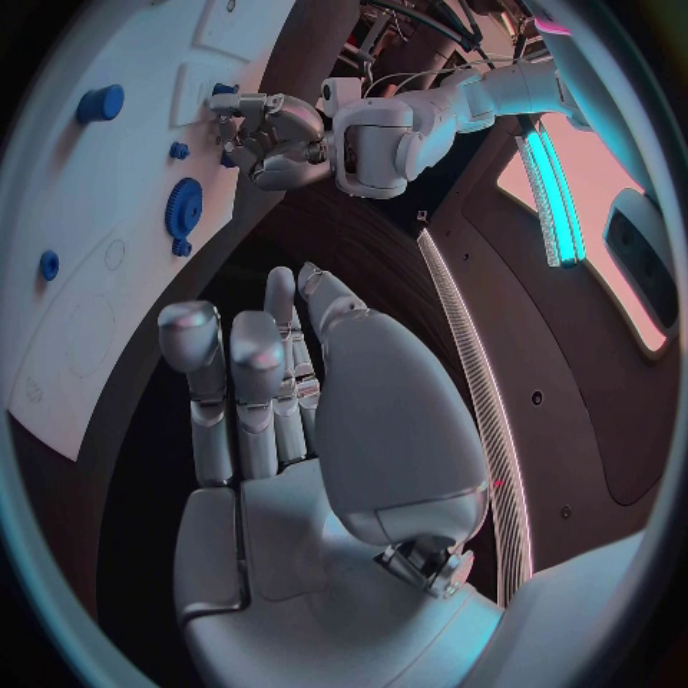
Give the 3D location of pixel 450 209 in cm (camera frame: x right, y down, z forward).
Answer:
(161.5, -154.8, 225.4)

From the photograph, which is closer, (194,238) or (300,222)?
(194,238)

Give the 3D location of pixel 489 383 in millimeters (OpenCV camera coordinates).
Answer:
(1100, 230, 1146)

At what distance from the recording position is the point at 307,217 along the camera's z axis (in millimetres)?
1297

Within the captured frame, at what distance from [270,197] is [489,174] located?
111.58 inches

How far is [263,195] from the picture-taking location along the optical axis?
44.7 centimetres

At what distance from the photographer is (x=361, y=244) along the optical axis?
5.068 ft

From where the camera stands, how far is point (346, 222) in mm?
1642

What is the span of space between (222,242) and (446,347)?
1.539m

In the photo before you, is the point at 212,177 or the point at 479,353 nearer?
the point at 212,177

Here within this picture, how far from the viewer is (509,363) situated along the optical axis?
108.0cm

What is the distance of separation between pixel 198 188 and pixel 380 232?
2168 millimetres

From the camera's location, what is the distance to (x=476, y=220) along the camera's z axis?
176.2 centimetres

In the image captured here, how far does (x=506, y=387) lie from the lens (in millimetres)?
1048

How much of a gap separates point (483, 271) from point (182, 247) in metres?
2.155

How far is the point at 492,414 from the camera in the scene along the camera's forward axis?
1.005 m

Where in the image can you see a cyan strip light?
(551, 195)

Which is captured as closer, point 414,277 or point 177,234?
point 177,234
